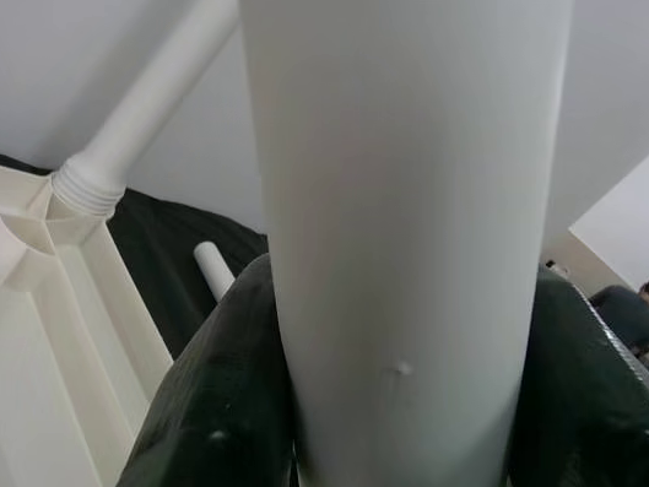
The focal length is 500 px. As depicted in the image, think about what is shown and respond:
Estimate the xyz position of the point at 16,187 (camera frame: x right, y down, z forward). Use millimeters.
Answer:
(-212, -39, 351)

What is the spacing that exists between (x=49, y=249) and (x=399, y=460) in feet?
1.121

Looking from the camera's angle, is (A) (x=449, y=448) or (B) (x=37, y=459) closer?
(A) (x=449, y=448)

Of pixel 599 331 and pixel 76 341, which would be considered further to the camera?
pixel 76 341

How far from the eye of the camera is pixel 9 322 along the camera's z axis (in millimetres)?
295

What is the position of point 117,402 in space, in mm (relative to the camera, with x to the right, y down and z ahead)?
(-123, 95, 304)

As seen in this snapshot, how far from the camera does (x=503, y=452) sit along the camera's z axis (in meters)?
0.066

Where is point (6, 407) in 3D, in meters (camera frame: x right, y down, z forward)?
(-0.161, 0.083, 0.261)

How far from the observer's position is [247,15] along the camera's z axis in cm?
6.3

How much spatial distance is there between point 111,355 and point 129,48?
0.220m

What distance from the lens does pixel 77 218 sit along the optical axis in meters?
0.377

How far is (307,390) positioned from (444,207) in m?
0.029

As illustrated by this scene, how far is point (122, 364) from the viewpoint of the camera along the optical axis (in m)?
0.324

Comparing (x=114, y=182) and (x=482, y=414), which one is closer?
(x=482, y=414)

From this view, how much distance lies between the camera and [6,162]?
378 millimetres

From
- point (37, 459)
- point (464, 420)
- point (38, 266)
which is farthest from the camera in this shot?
point (38, 266)

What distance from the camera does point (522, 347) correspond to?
0.202 feet

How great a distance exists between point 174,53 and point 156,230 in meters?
0.200

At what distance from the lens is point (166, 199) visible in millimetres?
554

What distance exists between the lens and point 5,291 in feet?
0.995

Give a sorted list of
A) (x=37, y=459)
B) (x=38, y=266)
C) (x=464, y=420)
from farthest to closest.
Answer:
(x=38, y=266)
(x=37, y=459)
(x=464, y=420)

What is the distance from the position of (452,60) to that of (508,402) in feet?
0.138

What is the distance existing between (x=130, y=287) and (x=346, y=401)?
333 mm
